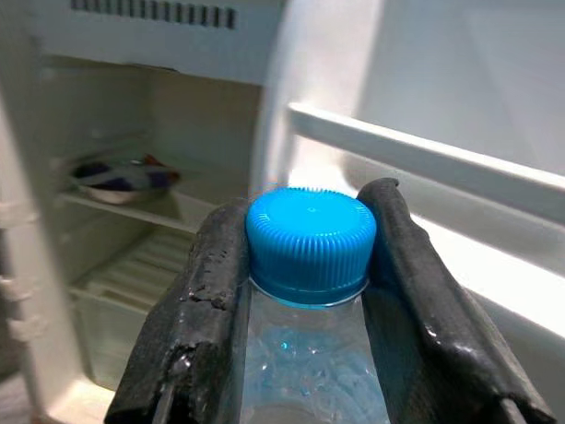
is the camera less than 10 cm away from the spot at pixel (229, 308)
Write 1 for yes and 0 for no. 1
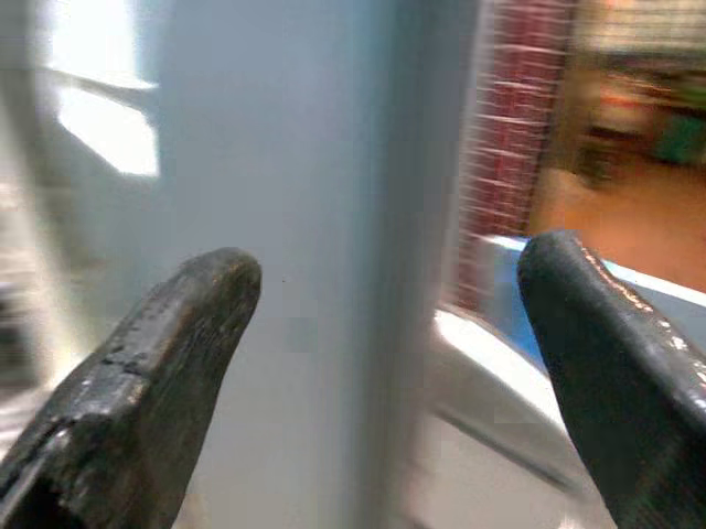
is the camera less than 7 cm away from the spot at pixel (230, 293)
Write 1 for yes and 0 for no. 0
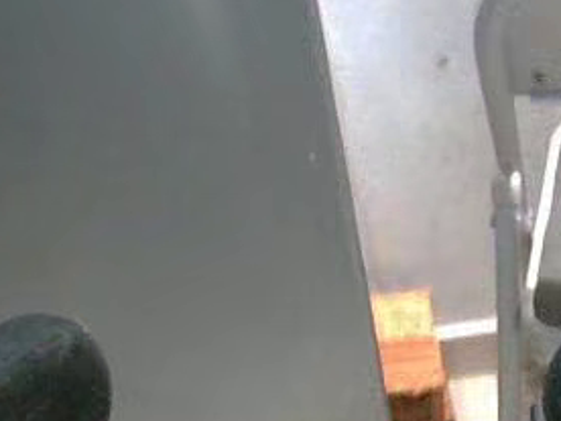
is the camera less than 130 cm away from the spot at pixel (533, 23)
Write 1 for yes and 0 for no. 1
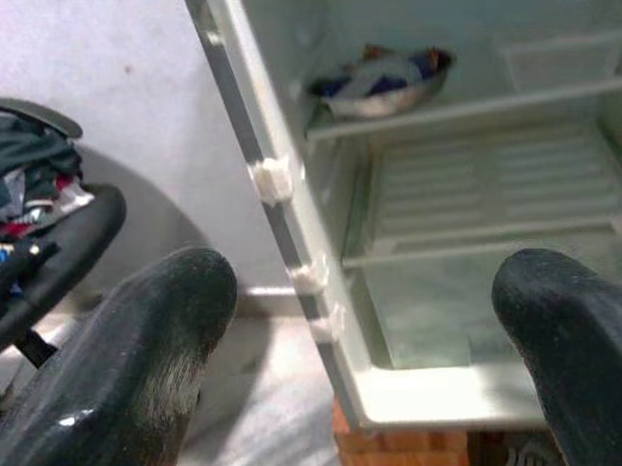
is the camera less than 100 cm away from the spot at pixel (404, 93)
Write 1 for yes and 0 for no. 1
